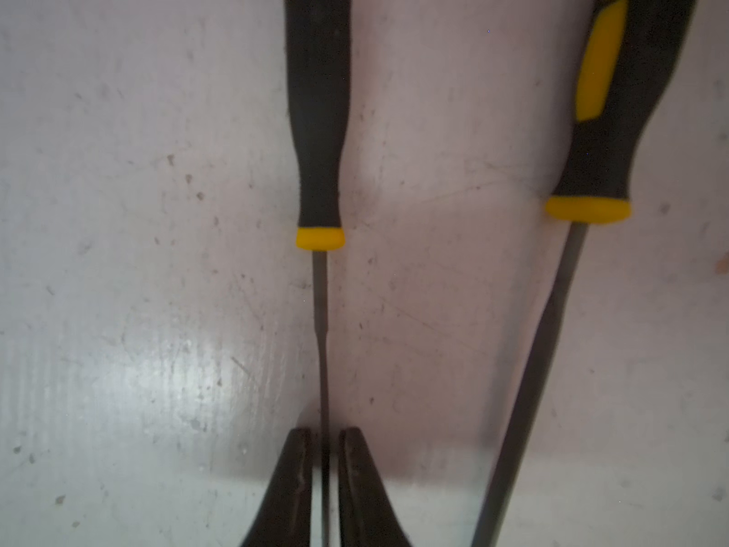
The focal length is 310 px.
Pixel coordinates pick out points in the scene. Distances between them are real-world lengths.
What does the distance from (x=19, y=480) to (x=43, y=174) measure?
0.300 feet

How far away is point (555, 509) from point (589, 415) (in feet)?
0.114

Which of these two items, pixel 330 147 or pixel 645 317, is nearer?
pixel 330 147

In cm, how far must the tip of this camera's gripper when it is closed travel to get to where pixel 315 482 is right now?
1.9

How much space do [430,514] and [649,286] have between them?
3.89 inches

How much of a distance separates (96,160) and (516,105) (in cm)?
11.4

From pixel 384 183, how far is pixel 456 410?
7.1 centimetres

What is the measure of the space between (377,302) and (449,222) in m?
0.030

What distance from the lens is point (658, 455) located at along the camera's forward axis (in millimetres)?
116

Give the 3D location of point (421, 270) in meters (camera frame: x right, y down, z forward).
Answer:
(0.016, -0.001, 0.093)

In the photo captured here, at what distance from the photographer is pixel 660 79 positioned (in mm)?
78

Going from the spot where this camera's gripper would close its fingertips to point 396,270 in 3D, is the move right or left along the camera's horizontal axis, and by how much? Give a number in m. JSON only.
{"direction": "right", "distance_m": 0.018}

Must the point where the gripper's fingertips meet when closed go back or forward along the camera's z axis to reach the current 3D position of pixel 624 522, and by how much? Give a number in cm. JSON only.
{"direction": "forward", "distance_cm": 2.5}

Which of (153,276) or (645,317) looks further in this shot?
(645,317)

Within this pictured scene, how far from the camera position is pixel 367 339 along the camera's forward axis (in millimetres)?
95

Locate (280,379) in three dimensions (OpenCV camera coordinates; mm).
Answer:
(-27, 31, 94)

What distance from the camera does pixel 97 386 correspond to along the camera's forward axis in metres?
0.085

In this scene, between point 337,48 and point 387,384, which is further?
point 387,384

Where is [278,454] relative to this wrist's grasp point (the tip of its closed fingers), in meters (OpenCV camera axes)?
(-0.019, 0.005, 0.003)

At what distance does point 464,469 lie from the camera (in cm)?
10.8

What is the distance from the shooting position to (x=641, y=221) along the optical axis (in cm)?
10.0

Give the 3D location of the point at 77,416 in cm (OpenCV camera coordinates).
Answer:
(-8.9, 4.1, 8.6)

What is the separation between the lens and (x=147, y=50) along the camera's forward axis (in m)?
0.072

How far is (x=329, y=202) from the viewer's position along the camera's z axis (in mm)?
80

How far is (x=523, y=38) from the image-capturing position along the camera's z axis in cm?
8.5
